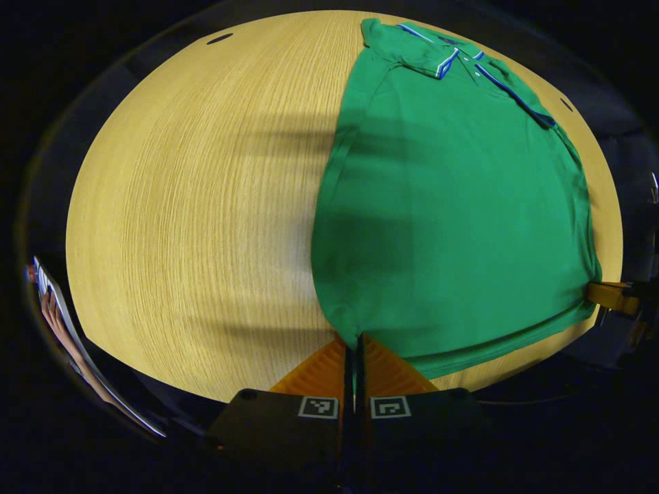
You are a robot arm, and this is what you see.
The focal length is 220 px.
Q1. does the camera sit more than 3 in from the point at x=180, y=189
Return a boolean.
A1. True

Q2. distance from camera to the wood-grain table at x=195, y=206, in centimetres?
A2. Around 14.8 cm

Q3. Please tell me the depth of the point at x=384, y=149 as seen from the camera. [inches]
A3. Around 5.7 in

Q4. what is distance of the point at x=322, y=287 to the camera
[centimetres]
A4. Around 14.8 cm

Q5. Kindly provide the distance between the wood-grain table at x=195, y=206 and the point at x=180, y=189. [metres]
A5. Around 0.027 m

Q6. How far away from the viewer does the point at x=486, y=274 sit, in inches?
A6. Around 5.9 in

